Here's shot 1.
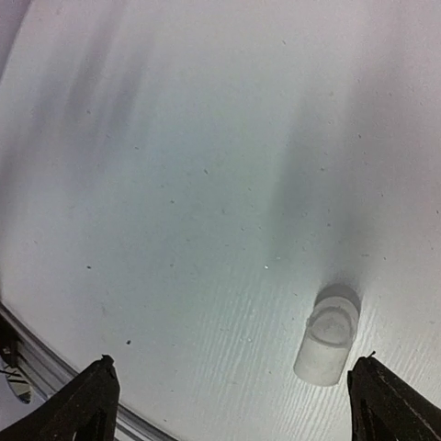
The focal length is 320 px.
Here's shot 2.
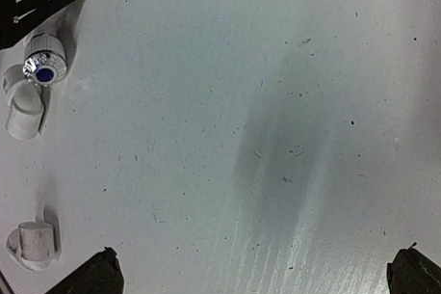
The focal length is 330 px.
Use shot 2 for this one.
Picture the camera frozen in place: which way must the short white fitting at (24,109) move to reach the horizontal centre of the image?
right
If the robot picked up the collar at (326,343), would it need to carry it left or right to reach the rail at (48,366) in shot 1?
left
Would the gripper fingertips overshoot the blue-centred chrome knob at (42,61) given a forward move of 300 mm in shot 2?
Yes
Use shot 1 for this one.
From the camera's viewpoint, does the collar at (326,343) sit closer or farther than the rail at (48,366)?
closer
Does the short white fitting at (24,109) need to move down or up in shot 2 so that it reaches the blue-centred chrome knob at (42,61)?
up
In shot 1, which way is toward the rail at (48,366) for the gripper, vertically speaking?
down
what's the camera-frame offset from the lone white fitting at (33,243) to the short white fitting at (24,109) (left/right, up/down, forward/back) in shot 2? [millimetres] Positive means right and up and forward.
[-13, +115, +20]
